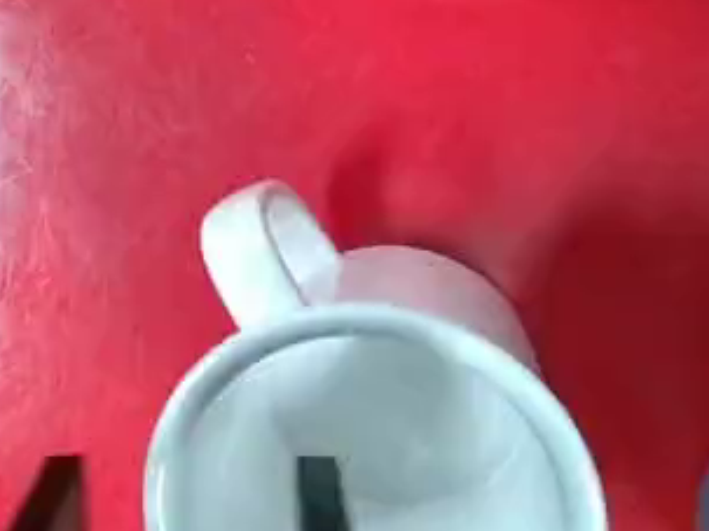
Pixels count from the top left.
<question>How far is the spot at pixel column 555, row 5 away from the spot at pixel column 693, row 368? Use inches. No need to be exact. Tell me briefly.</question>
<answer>Somewhere around 3in.</answer>
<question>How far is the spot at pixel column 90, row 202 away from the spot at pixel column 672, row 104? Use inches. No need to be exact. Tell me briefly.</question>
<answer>Somewhere around 5in.</answer>
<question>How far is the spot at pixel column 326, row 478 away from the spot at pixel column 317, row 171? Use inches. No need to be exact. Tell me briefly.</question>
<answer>Somewhere around 3in.</answer>
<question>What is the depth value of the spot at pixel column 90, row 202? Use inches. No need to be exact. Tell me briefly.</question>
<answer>Close to 9in.</answer>
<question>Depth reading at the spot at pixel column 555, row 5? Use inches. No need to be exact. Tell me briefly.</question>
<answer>The spot at pixel column 555, row 5 sits about 8in away.</answer>
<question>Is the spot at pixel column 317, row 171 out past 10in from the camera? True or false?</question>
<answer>false</answer>
